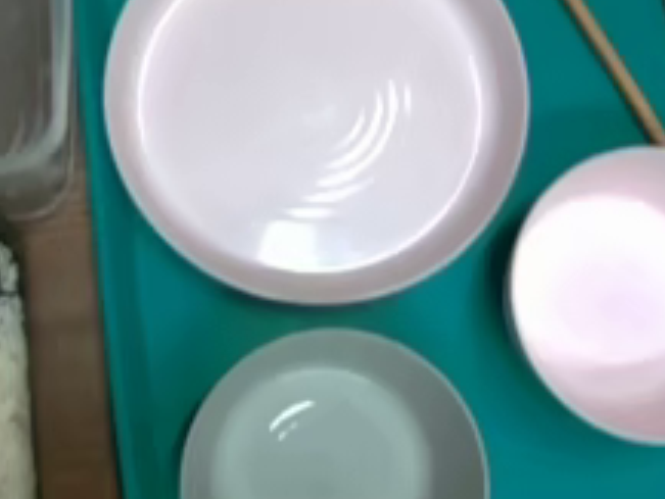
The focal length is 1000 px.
> does the spot at (406, 457) sit further than 200 millimeters away from the lens
(yes/no)
yes
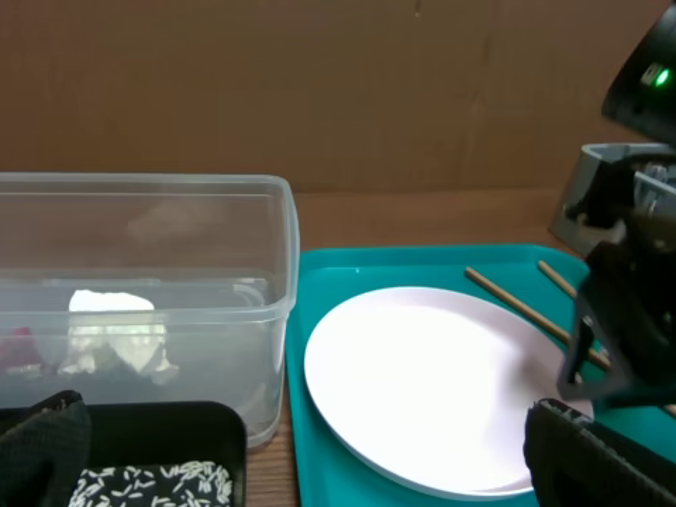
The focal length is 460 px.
> does the spot at (73, 131) sit further than 750 millimeters away from the lens
(yes/no)
no
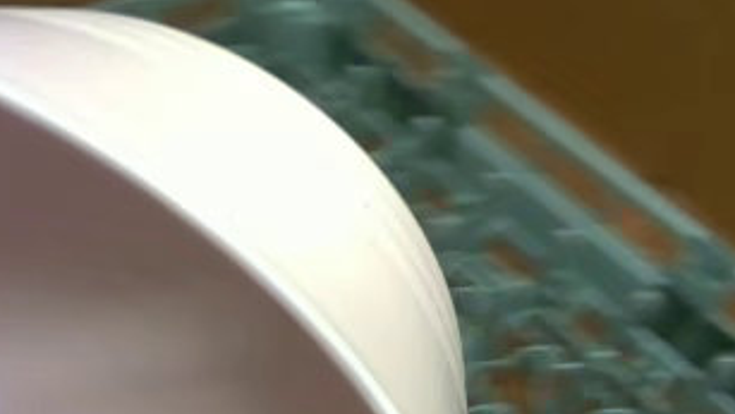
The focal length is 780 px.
> does the spot at (496, 281) sit further than 200 millimeters away from the lens
(yes/no)
yes
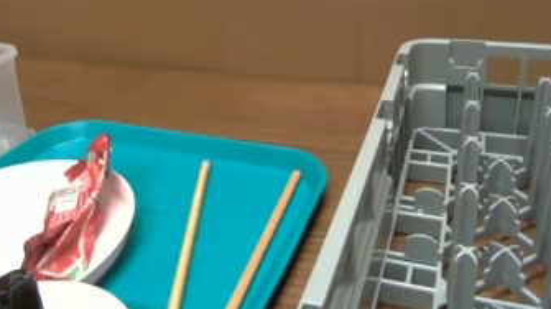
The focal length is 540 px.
> does the spot at (250, 244) sit further than 900 millimeters away from the lens
(yes/no)
no
